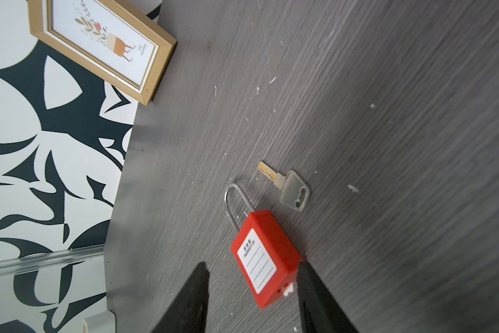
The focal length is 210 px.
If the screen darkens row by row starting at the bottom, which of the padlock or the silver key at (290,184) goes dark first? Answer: the padlock
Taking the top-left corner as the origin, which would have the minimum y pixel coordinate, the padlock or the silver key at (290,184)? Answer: the silver key
